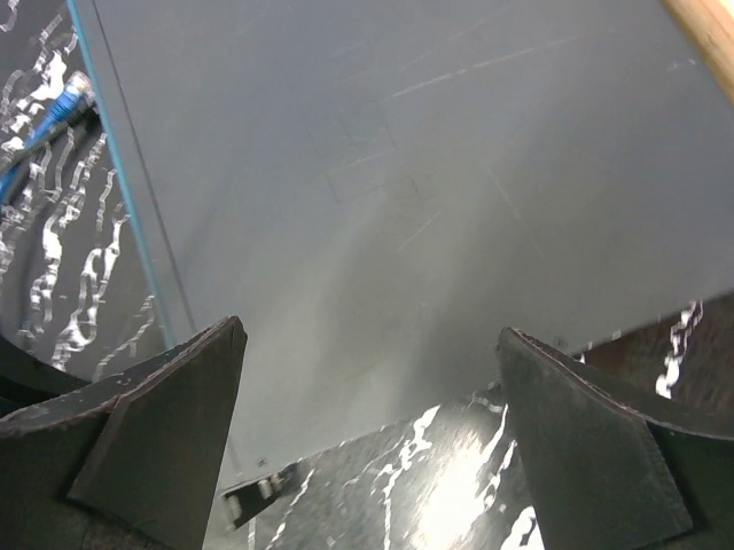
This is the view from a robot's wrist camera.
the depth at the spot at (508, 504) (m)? 0.227
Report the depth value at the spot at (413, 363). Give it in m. 0.206
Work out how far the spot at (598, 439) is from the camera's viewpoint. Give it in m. 0.083
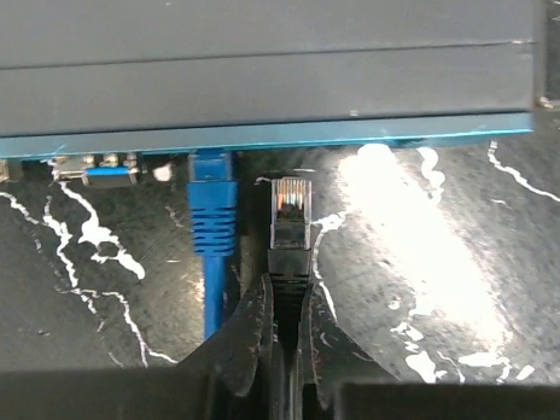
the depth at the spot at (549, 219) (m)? 0.154
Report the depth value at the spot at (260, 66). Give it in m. 0.112
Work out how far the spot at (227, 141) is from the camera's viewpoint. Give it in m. 0.114
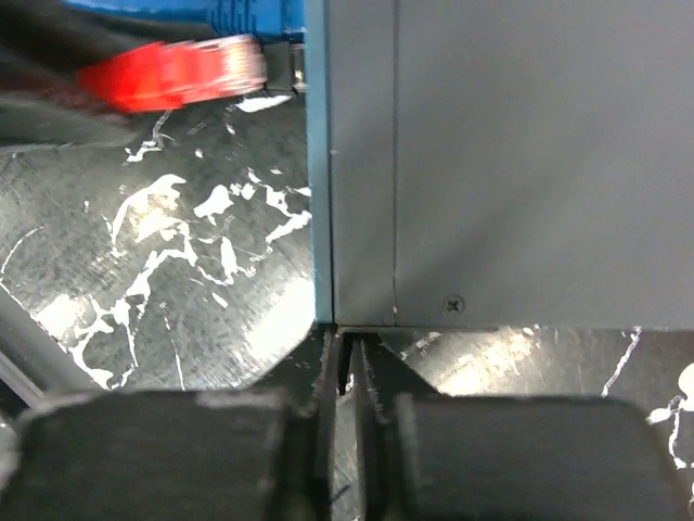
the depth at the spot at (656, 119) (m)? 0.089
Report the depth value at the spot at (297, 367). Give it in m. 0.091
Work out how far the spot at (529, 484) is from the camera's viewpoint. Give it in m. 0.029
